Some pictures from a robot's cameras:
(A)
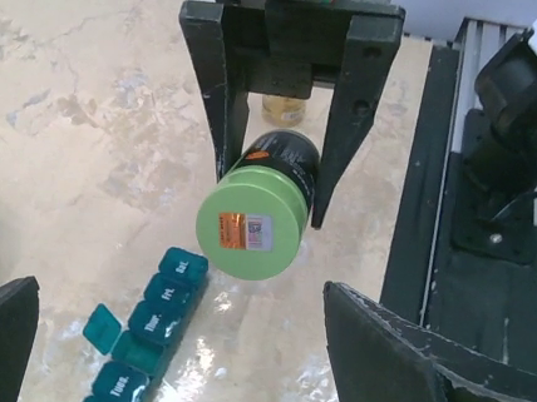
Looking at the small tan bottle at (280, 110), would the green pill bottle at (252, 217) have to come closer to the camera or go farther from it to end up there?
farther
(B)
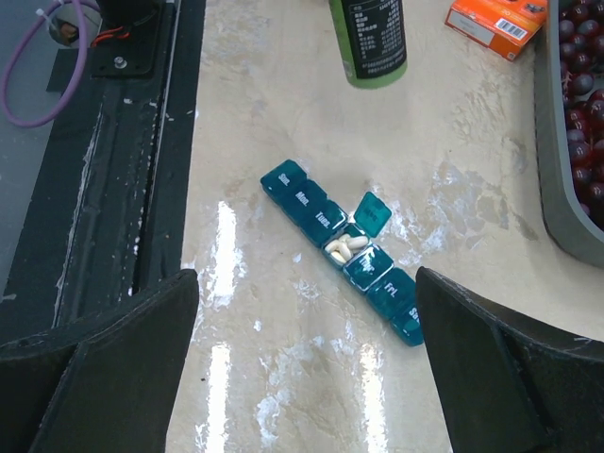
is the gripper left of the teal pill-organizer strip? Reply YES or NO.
YES
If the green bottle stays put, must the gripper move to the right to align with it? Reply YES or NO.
YES
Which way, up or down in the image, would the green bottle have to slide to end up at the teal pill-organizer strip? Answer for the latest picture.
down
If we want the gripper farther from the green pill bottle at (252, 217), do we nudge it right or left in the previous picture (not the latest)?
left
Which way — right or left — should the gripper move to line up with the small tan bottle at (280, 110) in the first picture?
right
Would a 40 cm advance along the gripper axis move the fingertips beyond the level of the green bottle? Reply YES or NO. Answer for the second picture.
YES
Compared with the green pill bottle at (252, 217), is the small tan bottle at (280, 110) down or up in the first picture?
up
